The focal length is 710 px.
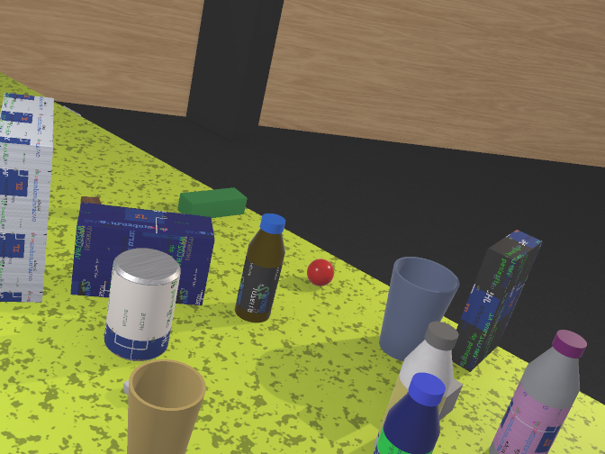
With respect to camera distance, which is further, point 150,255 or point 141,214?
point 141,214

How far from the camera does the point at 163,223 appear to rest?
0.883 metres

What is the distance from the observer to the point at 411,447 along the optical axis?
2.068 ft

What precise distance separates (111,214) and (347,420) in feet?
1.241

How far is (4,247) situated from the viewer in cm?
80.1

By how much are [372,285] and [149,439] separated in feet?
1.762

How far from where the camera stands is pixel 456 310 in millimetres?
2636

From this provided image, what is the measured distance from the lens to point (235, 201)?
45.86 inches

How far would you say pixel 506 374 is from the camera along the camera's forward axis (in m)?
0.943

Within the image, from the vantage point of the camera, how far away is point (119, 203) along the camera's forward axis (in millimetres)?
1125

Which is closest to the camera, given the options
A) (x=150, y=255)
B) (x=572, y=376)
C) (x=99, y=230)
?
(x=572, y=376)

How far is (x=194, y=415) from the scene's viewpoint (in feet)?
1.996

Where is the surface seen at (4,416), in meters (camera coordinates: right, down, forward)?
(-0.289, 0.184, 0.678)

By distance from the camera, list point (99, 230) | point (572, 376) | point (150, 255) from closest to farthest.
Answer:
point (572, 376) → point (150, 255) → point (99, 230)

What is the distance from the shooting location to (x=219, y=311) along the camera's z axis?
0.920 metres

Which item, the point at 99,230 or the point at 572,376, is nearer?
the point at 572,376

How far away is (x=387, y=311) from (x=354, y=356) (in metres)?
0.071

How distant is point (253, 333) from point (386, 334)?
0.171 metres

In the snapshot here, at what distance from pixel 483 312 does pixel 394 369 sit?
13.3cm

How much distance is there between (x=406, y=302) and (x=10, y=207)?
0.477 m

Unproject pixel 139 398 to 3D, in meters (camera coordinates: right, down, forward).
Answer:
(-0.137, 0.143, 0.587)

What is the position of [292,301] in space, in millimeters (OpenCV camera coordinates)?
(-15, 103, 982)

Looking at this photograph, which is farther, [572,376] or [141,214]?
[141,214]
